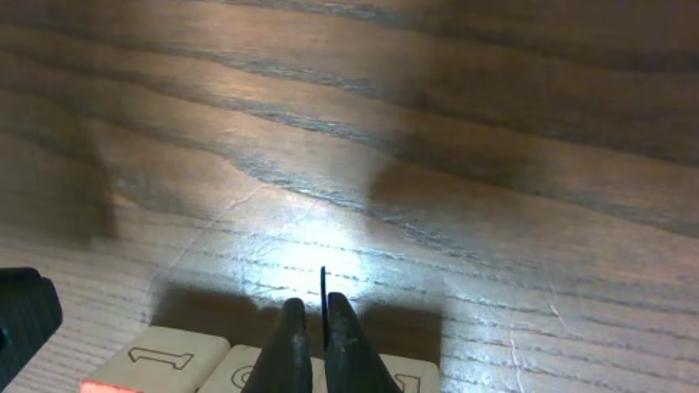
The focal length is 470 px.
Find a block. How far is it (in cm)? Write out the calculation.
Location: (141, 386)
Opposite edges: (89, 377), (209, 377)
Span in pixels = 209 - 89 = 120 px
Actual span: about 3.0 cm
Distance from the camera = focal length * actual span / span in pixels = 470 * 3.0 / 120 = 11.8 cm
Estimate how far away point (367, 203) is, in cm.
12.2
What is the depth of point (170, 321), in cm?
14.6
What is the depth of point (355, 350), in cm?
7.0
